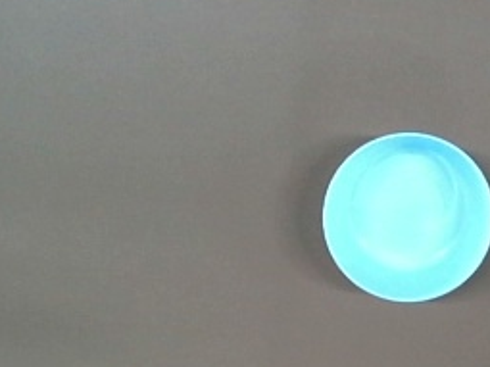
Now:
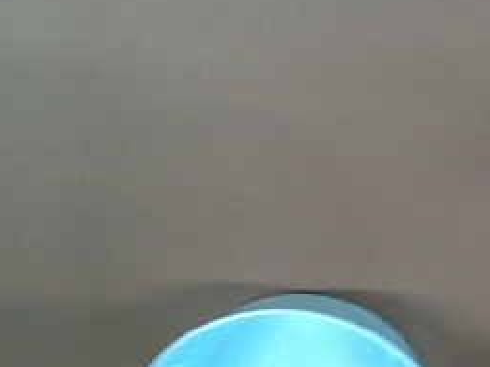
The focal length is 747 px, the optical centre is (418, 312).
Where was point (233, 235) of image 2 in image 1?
[378, 114]
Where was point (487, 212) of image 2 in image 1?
out of view
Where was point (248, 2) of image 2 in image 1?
out of view
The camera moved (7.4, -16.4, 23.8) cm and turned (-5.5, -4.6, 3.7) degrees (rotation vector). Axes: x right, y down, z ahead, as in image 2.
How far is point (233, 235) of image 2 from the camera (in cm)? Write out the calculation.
Match in image 1: (378, 114)
Lens distortion: small
Without the rotation = (378, 114) rotated by (5.5, 4.6, -3.7) degrees = (422, 37)
Shift in y = 37 − 235 = -198 px
Pixels from centre = 37 − 312 = -275 px
Depth = (focal length × move down − pixels from centre × move ahead) / shift = (747 × (-16.4) − (-275) × 23.8) / (-198) = (-12250.8 − (-6545)) / (-198) = -5705.8 / (-198) = 28.8 cm
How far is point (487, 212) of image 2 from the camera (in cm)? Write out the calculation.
Match in image 1: out of view, so can't triangulate
Depth ≈ 28.0 cm
